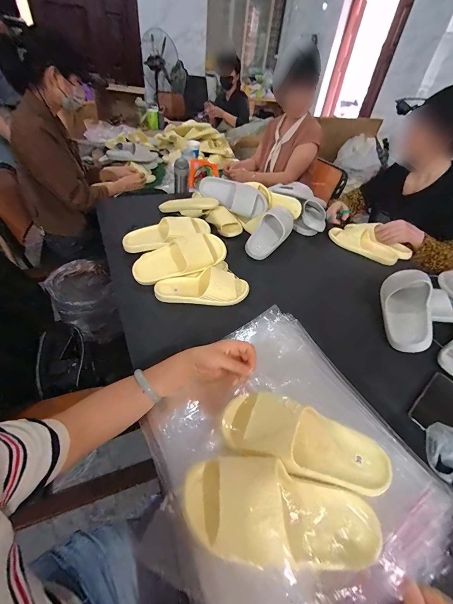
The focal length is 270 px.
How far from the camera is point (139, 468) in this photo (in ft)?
3.494

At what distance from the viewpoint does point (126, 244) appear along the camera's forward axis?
789mm

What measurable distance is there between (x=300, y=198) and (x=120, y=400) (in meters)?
0.964

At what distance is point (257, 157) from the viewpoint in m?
1.791

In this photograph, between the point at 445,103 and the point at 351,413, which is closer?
the point at 351,413

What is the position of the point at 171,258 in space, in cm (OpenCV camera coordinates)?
(-14.4, -11.4, 70.7)

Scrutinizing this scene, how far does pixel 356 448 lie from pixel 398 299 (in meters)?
0.435

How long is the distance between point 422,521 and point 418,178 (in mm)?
1175

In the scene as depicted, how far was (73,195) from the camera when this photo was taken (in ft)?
3.725

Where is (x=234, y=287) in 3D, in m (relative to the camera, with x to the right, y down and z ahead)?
(0.020, -0.036, 0.687)

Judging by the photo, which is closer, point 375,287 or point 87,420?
point 87,420

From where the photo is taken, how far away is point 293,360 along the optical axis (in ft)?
1.713

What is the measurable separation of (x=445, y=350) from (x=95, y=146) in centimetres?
221.3

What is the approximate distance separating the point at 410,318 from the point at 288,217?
50.3cm

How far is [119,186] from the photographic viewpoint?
1.263 m

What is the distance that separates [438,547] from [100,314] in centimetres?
98.8

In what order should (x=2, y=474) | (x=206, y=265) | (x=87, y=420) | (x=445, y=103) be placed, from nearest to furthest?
(x=2, y=474), (x=87, y=420), (x=206, y=265), (x=445, y=103)

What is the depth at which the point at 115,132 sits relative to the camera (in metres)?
2.225

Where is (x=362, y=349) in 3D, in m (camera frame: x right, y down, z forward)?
(0.333, 0.115, 0.659)

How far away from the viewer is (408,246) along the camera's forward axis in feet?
3.147

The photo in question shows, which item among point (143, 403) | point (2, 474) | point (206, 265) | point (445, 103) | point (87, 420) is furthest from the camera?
point (445, 103)

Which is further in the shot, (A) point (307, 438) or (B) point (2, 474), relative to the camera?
(A) point (307, 438)

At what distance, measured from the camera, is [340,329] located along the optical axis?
0.700 m
